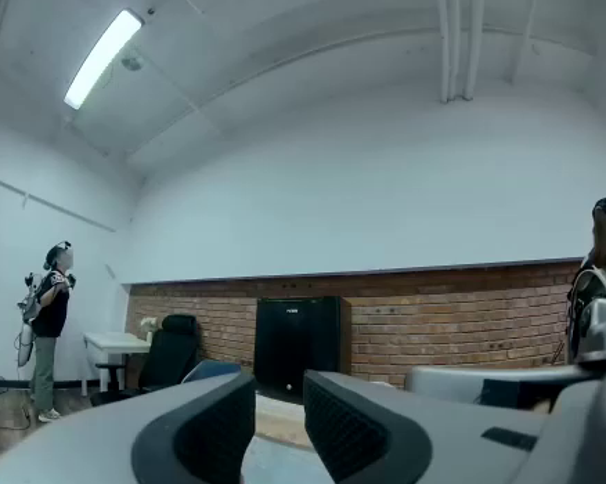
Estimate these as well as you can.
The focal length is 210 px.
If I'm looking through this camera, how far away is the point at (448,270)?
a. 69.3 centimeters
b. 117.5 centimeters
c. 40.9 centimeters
b

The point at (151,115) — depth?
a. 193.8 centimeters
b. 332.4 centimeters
a

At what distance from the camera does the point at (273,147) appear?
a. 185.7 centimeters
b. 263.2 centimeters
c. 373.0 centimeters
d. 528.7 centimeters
a

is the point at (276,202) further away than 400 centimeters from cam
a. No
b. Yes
a

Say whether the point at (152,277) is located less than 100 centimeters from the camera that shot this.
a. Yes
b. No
b

